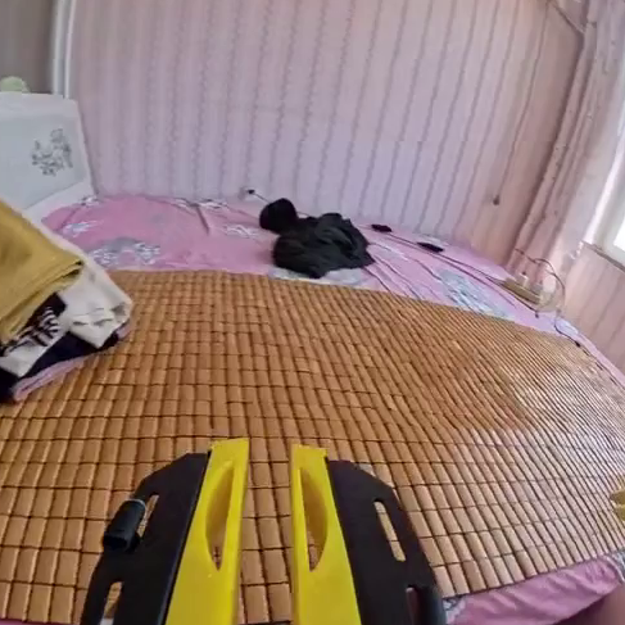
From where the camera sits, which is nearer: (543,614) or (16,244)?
(543,614)

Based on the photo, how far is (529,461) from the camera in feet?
1.854

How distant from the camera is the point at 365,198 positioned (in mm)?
2175

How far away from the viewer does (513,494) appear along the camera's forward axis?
1.572 feet

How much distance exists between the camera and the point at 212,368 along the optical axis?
593mm

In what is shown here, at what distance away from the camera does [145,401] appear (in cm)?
49.1

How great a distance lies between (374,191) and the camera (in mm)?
2170

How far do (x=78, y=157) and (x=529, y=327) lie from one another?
216.1 centimetres

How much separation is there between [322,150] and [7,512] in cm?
209.8

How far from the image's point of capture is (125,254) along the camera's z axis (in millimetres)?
1049

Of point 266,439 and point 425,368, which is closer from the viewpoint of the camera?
point 266,439

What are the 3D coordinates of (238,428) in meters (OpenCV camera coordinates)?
(-0.104, 0.157, 0.476)

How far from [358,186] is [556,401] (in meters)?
1.657

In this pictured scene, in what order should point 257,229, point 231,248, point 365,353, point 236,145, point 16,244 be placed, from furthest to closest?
point 236,145
point 257,229
point 231,248
point 365,353
point 16,244

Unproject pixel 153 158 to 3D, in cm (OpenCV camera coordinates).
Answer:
(-80.8, -88.6, 182.6)

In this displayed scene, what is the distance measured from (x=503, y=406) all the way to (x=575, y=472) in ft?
0.686

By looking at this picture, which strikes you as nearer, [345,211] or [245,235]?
[245,235]

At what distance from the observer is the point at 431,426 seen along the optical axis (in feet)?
1.922

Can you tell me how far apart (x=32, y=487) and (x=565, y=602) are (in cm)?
76.0

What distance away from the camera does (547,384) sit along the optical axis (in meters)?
0.886

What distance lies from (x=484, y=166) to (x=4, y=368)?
2.552 m

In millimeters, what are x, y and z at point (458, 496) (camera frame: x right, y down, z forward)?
(221, 248, 454)

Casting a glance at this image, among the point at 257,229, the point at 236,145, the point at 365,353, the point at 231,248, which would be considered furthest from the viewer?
the point at 236,145
